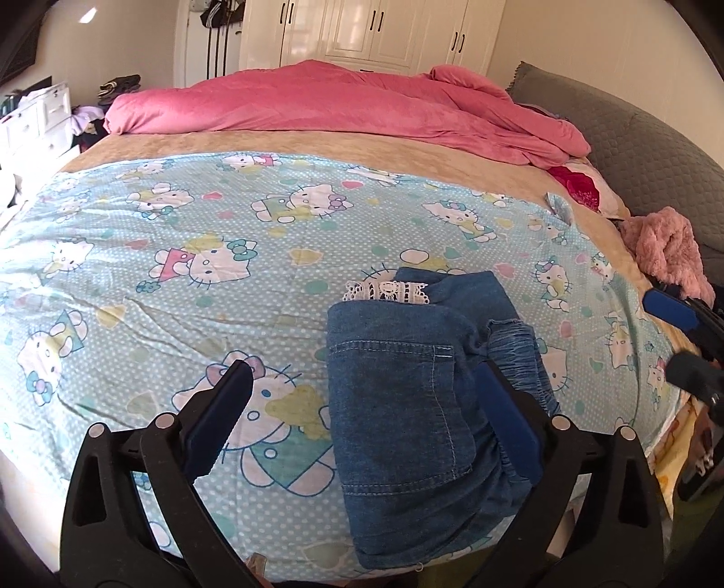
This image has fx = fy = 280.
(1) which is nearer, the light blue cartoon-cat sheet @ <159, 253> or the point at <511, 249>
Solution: the light blue cartoon-cat sheet @ <159, 253>
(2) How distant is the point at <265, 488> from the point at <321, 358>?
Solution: 10.9 cm
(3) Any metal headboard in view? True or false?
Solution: false
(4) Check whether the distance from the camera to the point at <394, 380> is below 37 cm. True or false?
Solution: true
